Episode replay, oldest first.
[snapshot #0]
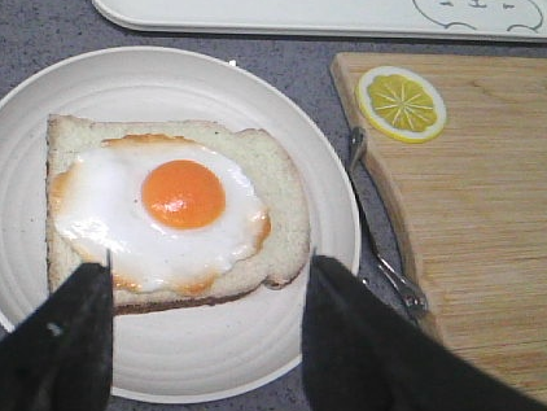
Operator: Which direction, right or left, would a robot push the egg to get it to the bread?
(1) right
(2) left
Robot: (1)
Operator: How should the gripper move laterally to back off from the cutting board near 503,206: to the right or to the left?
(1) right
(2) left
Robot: (2)
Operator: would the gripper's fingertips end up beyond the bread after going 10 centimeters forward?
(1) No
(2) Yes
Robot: (1)
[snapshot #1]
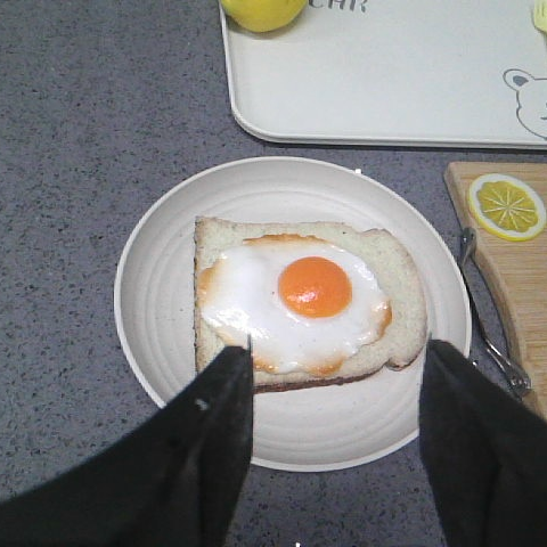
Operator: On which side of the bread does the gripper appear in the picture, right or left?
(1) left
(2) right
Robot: (1)
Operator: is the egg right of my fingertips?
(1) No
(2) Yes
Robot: (1)
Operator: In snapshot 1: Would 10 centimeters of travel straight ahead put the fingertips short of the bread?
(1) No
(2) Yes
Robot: (2)
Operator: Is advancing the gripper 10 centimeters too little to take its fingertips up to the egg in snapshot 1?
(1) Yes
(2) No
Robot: (1)
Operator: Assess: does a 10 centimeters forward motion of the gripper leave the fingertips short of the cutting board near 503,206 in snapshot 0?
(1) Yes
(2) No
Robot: (1)
